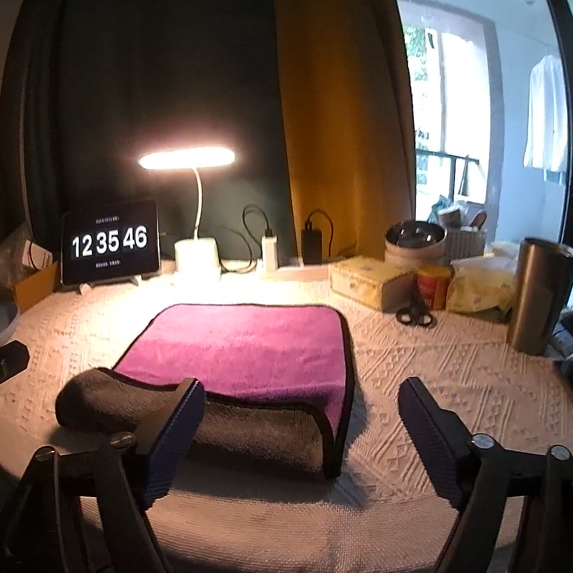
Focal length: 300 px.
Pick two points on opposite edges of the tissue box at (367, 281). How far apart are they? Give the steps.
Real size ≈ 14.7 cm
Edges: (329, 269), (410, 296)
Apparent size = sqrt((410 - 329)^2 + (296 - 269)^2) = 85 px
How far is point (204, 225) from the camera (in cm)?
61.2
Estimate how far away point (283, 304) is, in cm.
49.1
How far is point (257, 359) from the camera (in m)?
0.349
